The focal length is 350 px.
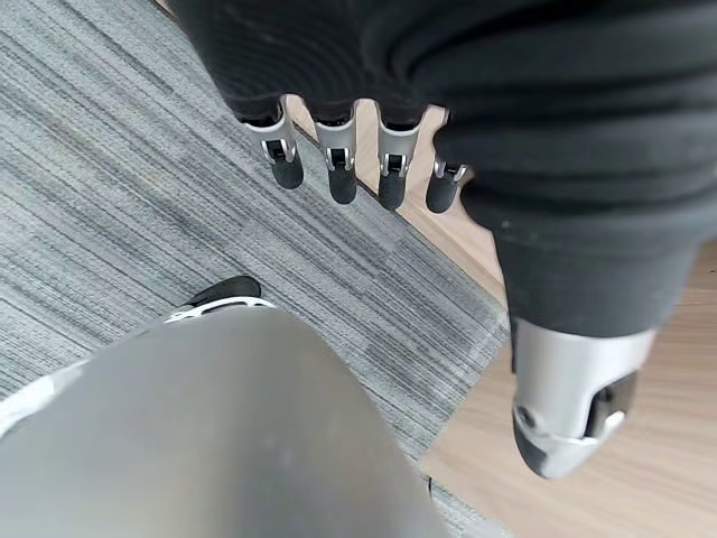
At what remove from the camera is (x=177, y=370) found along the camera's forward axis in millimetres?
143

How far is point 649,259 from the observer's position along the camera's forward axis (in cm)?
5.5

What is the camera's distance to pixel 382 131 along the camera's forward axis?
0.521ft

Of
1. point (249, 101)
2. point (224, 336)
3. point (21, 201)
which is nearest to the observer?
point (249, 101)

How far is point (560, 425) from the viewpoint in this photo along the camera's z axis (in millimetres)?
77

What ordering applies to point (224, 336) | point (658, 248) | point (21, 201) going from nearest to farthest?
point (658, 248) < point (224, 336) < point (21, 201)

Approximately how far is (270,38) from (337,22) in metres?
0.016

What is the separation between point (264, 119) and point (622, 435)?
2.127 ft

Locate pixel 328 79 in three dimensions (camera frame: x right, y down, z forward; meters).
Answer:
(-0.008, -0.045, 0.075)

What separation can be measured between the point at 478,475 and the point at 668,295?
767 millimetres

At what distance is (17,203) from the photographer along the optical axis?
1.598 feet

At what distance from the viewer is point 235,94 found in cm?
9.2

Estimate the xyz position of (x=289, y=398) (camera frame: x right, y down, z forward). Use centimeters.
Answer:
(-2.9, 4.1, 13.0)

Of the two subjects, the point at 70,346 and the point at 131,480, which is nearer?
the point at 131,480

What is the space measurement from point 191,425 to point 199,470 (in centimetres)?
1.8

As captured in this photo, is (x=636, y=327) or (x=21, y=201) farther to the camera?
(x=21, y=201)

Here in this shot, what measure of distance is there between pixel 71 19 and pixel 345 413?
0.744 meters

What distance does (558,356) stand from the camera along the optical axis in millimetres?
69

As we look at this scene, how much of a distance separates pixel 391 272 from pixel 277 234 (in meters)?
0.240

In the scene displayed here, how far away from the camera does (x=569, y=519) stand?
54.0 centimetres

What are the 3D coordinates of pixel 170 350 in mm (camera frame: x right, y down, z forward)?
(-86, 27, 154)

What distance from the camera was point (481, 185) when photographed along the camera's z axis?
65 mm

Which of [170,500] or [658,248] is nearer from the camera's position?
[658,248]
